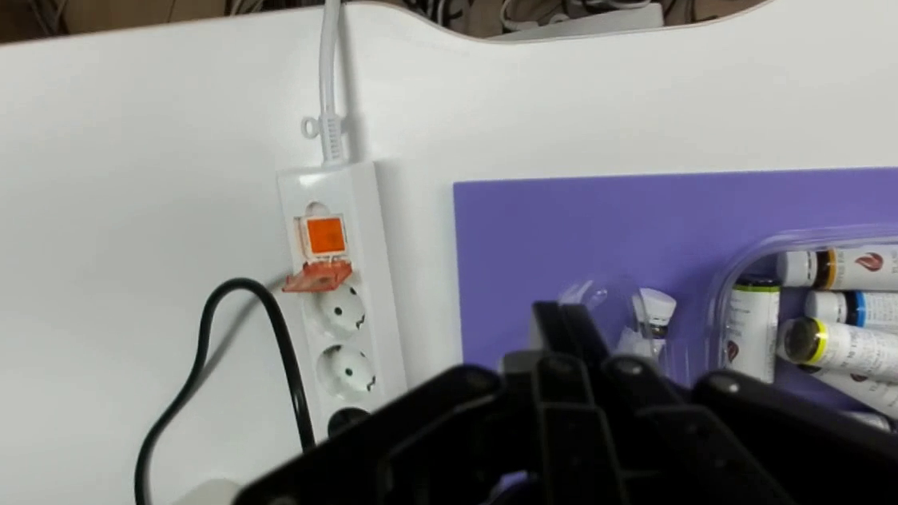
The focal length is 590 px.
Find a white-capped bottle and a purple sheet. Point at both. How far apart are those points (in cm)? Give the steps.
White-capped bottle: pixel (846, 348), depth ≈ 27.5 cm
Purple sheet: pixel (657, 228), depth ≈ 33.8 cm
Difference in the image plane ≈ 9.0 cm
Depth difference = 33.8 − 27.5 = 6.3 cm
Total distance = √(difference in the image plane² + depth difference²) = √(9.0² + 6.3²) = 11.0 cm
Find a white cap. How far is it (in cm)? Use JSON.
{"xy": [796, 263], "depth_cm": 28.8}
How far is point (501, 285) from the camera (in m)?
0.370
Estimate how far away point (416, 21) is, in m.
0.343
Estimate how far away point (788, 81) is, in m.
0.302
